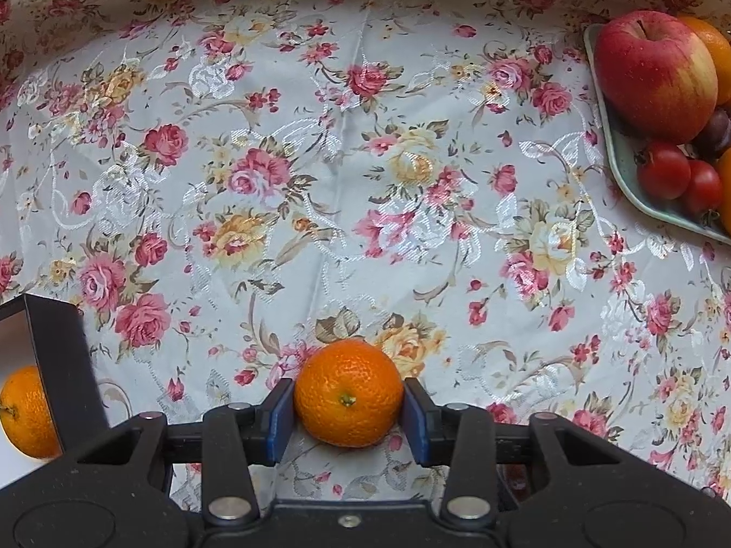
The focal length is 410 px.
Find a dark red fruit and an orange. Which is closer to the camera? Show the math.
Dark red fruit: pixel (662, 166), depth ≈ 16.2 cm
Orange: pixel (348, 392), depth ≈ 13.2 cm
Depths: 13.2 < 16.2
Closer to the camera: orange
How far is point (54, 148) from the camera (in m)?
0.182
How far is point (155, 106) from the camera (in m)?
0.186
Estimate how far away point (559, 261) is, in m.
0.178
